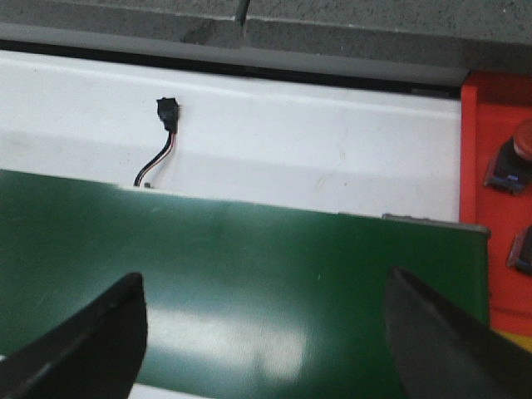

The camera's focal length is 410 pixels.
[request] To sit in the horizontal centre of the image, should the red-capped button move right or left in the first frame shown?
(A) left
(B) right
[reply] A
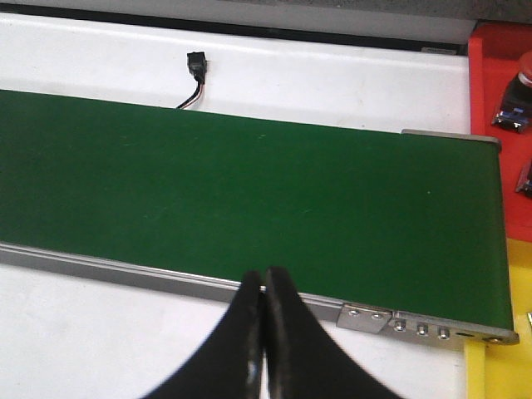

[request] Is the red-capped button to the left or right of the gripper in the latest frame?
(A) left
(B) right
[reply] B
